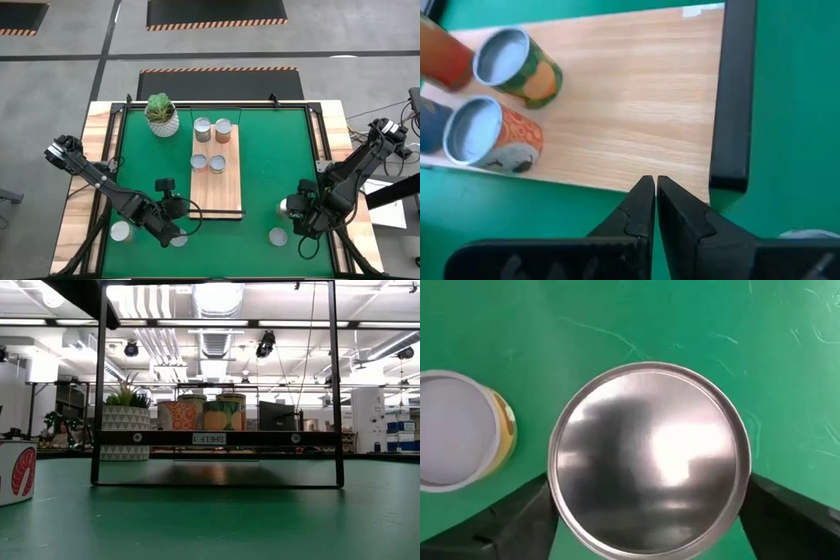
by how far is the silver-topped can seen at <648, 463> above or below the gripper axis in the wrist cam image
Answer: up by 1.0 centimetres
